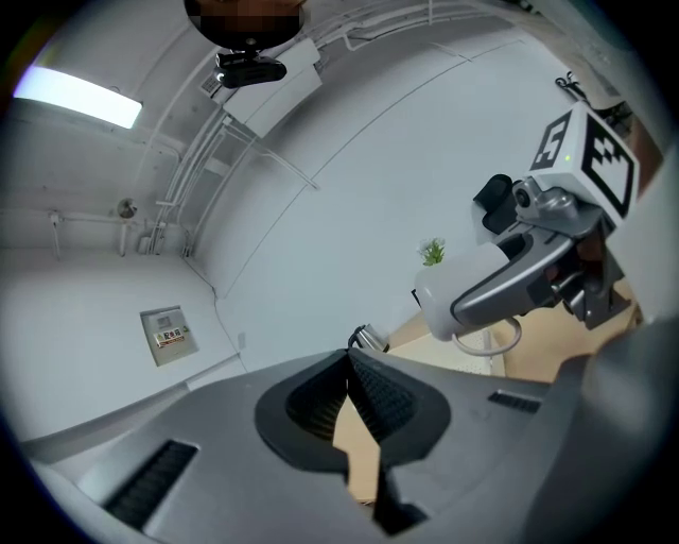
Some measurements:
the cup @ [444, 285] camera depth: 0.13 m
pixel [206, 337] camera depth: 1.30 m
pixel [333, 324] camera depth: 1.24 m
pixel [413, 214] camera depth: 1.03 m
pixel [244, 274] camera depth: 1.51 m
